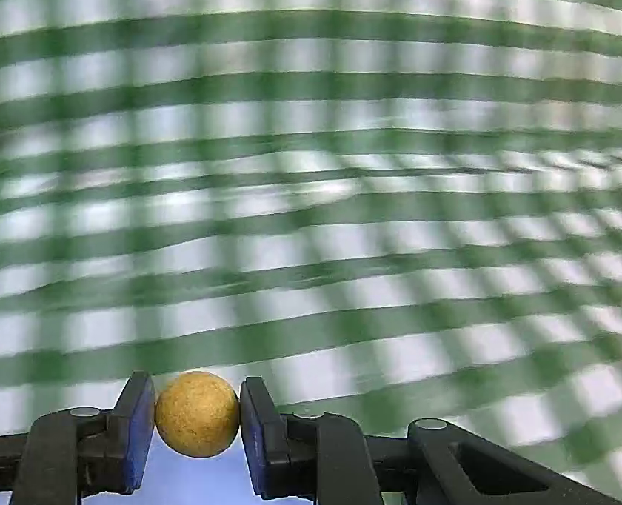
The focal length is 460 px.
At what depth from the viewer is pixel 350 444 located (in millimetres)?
92

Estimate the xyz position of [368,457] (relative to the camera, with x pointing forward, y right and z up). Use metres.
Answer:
(0.088, 0.011, -0.036)

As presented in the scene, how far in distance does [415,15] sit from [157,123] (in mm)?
235

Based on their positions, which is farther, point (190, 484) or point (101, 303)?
point (101, 303)

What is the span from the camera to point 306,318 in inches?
12.98

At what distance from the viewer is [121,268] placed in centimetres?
34.2

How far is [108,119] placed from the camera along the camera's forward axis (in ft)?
1.222

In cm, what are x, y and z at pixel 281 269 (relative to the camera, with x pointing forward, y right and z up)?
(35.8, -2.0, -1.2)

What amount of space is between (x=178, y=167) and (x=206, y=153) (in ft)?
0.086

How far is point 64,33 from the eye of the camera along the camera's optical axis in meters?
0.327

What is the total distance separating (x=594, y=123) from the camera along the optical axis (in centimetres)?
52.1

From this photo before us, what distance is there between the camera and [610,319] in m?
0.362

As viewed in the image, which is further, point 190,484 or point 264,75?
point 264,75

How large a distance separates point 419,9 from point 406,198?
161 mm

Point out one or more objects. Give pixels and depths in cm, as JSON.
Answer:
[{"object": "small yellow-brown round fruit", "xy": [196, 415], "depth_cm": 12.9}]

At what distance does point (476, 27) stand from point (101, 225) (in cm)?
36.4

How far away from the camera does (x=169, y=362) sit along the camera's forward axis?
0.952ft

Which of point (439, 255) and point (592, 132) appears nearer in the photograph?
point (439, 255)
